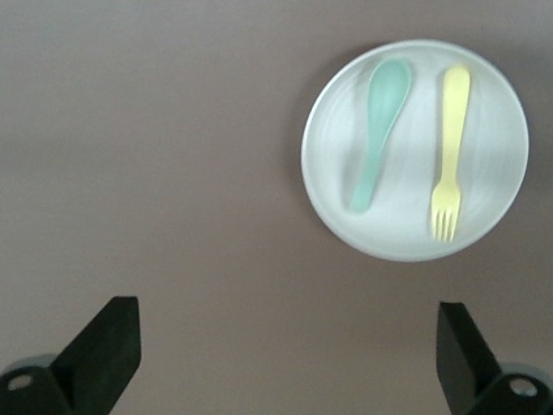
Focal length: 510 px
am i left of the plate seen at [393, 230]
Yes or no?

yes

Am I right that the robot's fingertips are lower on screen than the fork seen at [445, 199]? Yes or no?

Yes.

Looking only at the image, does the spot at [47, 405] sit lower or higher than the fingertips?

In the image, the spot at [47, 405] appears lower than the fingertips.

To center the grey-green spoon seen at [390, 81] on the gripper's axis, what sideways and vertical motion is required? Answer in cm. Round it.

Move the gripper 7cm to the right and 9cm up.

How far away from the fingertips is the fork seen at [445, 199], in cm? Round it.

Roughly 33cm.

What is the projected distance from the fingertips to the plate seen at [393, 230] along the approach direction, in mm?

314mm along the approach axis.

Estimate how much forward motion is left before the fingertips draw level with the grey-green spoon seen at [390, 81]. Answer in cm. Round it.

Still 28cm.

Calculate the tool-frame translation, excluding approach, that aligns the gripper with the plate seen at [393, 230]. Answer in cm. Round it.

To line the gripper up with the plate seen at [393, 230] in its own frame, it should move 8cm to the right and 5cm down.

